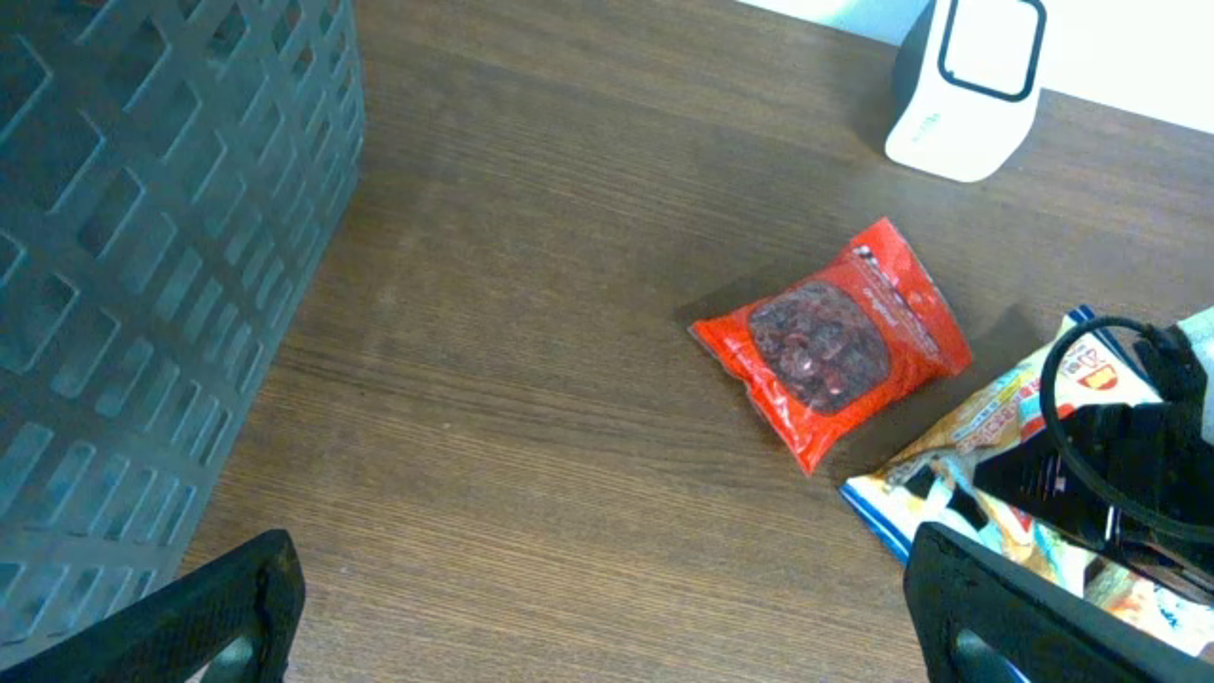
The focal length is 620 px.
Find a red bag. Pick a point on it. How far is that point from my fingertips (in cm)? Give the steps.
Where the fingertips would meet: at (602, 561), depth ≈ 9.5 cm
Red bag: at (831, 348), depth ≈ 38.1 cm
Ahead = object depth - fingertip depth = 38.1 - 9.5 = 28.6 cm
Right of the fingertips ≈ 13.9 cm
Down from the fingertips ≈ -3.1 cm
Total distance = √(ahead² + right² + down²) = √(28.6² + 13.9² + (-3.1)²) = 31.9 cm
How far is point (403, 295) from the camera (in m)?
0.389
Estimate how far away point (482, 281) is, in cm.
40.0
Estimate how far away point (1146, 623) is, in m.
0.349
